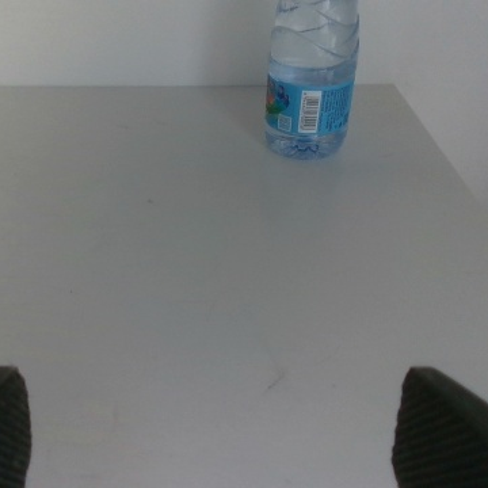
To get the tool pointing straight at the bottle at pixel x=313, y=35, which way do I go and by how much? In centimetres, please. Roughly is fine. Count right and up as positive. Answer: [8, 6]
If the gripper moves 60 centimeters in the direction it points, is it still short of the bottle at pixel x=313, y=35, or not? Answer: No
